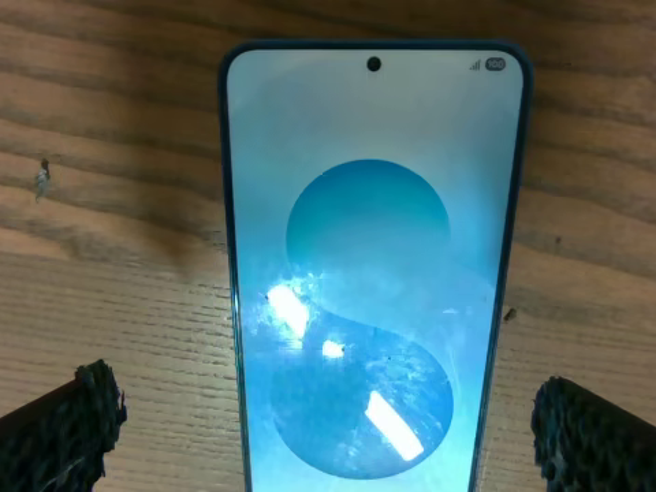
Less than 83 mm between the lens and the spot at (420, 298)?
no
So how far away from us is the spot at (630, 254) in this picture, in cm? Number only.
12.7
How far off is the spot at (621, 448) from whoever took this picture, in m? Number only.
0.070
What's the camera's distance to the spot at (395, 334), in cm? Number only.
12.5
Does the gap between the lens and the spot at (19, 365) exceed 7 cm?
yes
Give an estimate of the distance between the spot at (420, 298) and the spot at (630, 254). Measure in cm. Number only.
6.3
